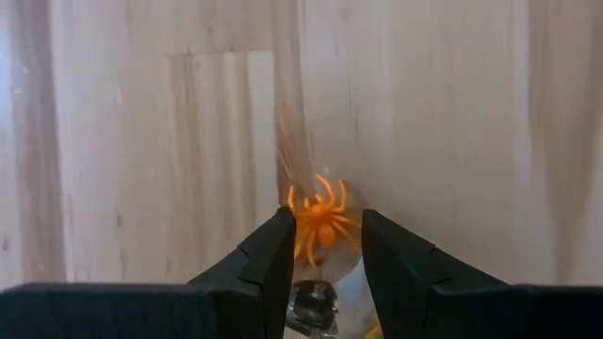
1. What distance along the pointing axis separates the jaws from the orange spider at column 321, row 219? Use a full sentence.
In the gripper's forward direction, the gap from the tips to the orange spider at column 321, row 219 measures 0.2 inches.
